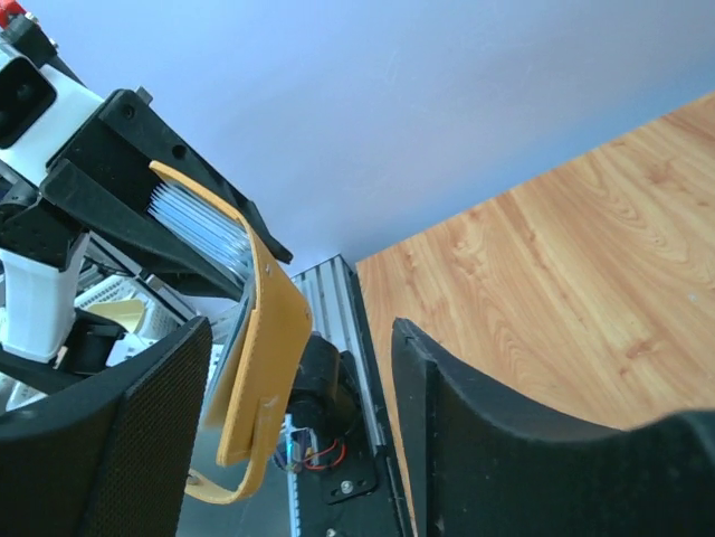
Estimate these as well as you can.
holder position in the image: (266, 337)
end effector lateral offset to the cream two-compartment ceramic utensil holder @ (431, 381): no cream two-compartment ceramic utensil holder in view
